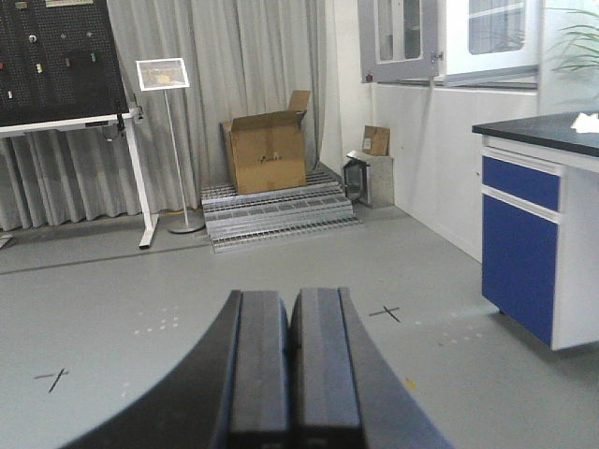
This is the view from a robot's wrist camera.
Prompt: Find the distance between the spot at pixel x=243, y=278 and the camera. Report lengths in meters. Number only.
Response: 2.39

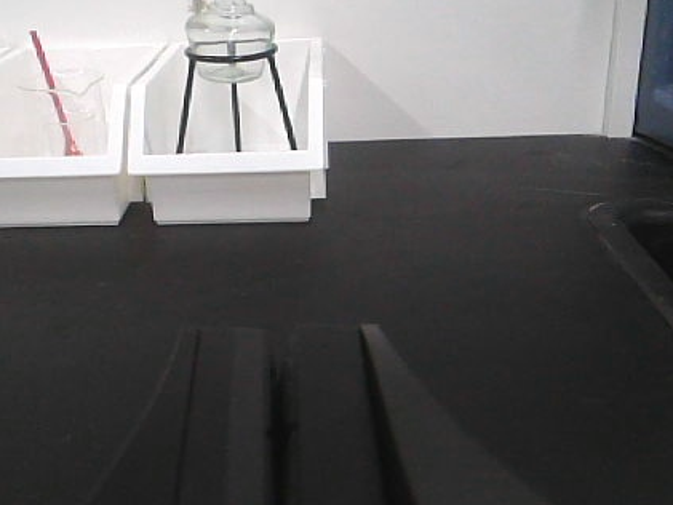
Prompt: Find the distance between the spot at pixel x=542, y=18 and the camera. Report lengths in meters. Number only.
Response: 0.79

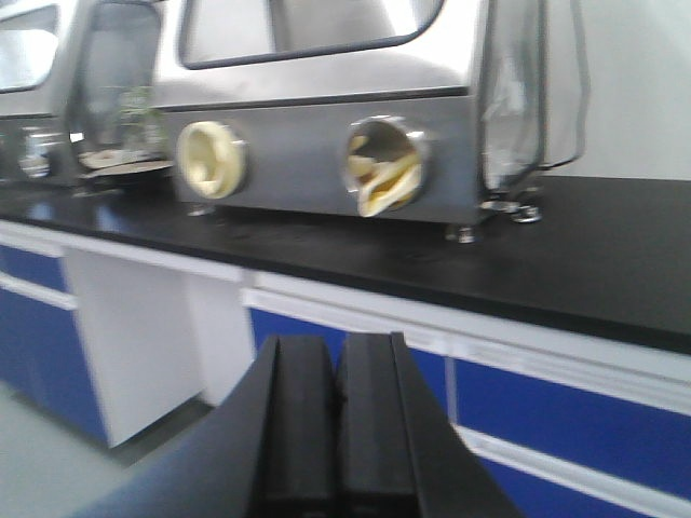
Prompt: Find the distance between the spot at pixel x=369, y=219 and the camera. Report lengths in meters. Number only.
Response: 1.00

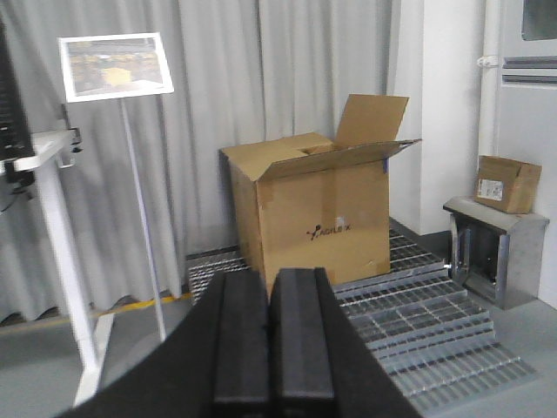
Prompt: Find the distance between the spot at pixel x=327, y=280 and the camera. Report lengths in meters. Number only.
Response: 0.11

